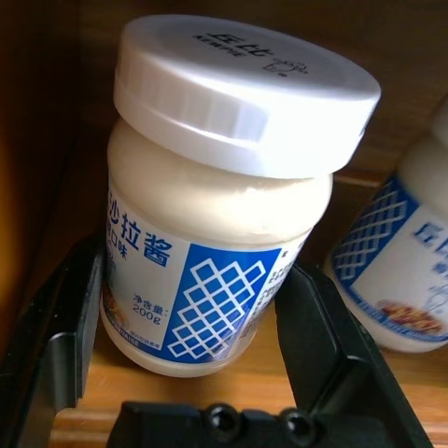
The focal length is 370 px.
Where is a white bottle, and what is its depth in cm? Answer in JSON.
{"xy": [243, 116], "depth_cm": 5.7}
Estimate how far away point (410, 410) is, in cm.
6.4
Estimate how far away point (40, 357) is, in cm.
6.4
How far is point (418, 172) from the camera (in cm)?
11.4
